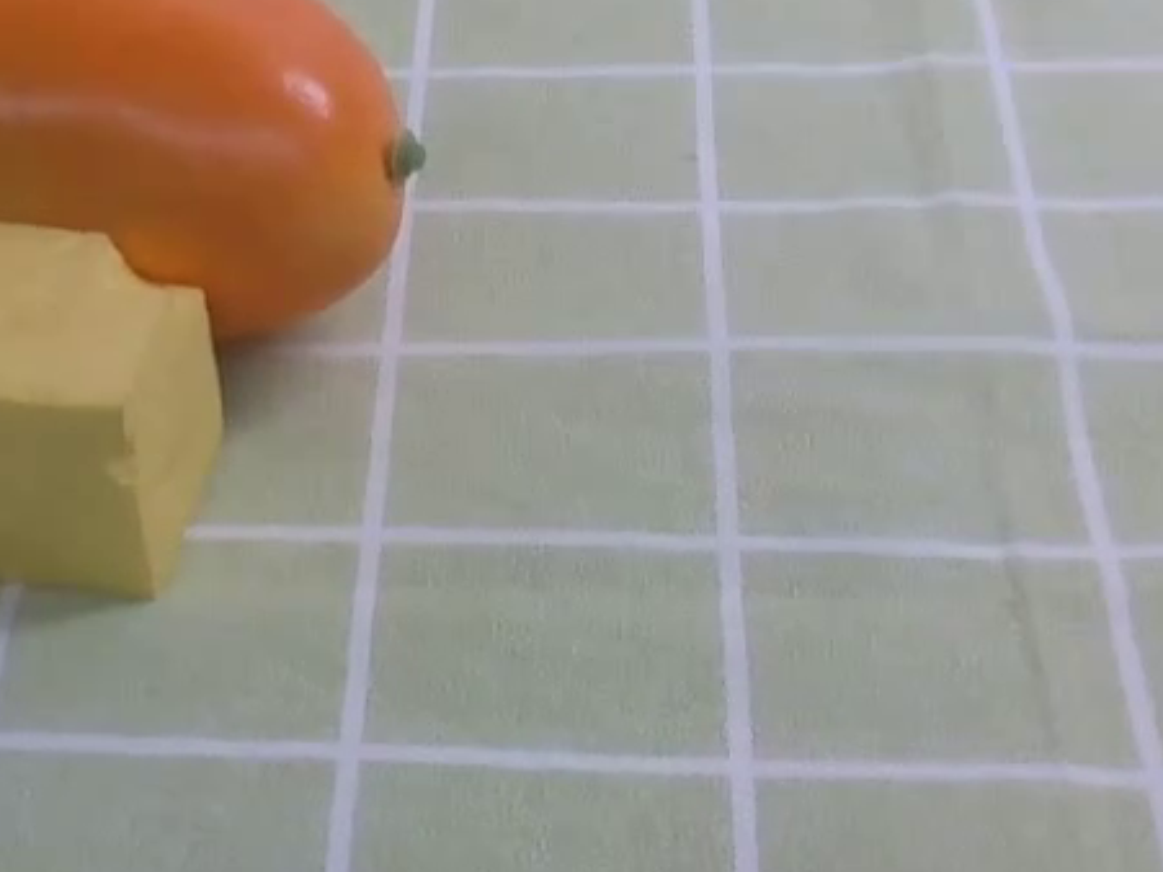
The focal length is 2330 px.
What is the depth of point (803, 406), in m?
0.338
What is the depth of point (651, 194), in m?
0.378
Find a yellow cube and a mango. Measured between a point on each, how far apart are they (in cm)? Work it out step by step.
Yellow cube: pixel (50, 442), depth: about 30.3 cm
Mango: pixel (42, 109), depth: about 32.1 cm
Gap across the image: about 4.7 cm
Depth gap = 32.1 - 30.3 = 1.8 cm
Distance = sqrt(gap across the image^2 + depth gap^2) = sqrt(4.7^2 + 1.8^2) = 5.0 cm
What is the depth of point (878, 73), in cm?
39.6
